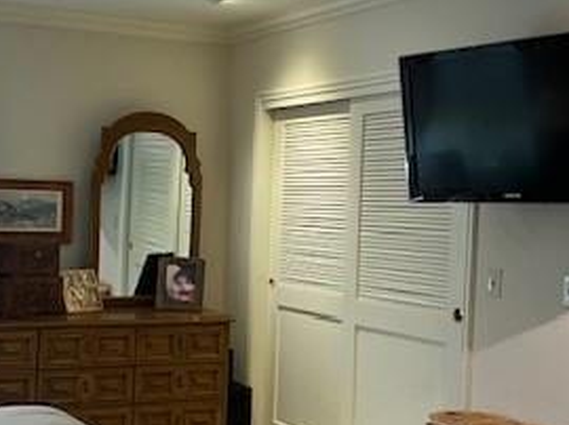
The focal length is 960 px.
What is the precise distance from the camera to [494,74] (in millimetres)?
3801

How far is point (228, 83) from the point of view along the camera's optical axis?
237 inches

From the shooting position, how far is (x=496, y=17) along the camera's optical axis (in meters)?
4.14

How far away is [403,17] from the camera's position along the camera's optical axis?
4650 mm

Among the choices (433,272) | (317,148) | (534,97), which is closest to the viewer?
(534,97)

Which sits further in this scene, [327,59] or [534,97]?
[327,59]

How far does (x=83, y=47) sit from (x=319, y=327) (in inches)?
82.8

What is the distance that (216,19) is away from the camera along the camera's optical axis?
5.68 meters

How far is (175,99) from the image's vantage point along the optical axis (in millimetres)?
5824

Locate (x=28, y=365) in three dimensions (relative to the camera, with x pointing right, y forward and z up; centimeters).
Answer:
(-132, 480, -79)

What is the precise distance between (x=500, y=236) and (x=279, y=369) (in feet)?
6.53

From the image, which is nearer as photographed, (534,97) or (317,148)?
(534,97)

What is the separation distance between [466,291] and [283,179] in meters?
1.69

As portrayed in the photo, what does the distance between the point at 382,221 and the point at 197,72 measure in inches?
68.7

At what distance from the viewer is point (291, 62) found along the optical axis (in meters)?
5.44

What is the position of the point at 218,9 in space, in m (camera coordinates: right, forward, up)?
(-0.38, 5.36, 1.13)

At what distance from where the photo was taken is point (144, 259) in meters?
5.67

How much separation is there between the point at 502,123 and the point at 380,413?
172 centimetres

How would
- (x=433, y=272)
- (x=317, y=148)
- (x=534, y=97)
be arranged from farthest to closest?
(x=317, y=148) > (x=433, y=272) > (x=534, y=97)

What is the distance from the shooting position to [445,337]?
439 centimetres

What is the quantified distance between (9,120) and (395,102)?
2.13 metres

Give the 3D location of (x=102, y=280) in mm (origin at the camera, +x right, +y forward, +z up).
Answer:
(-1065, 5499, -401)

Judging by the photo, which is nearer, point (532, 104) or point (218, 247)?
point (532, 104)
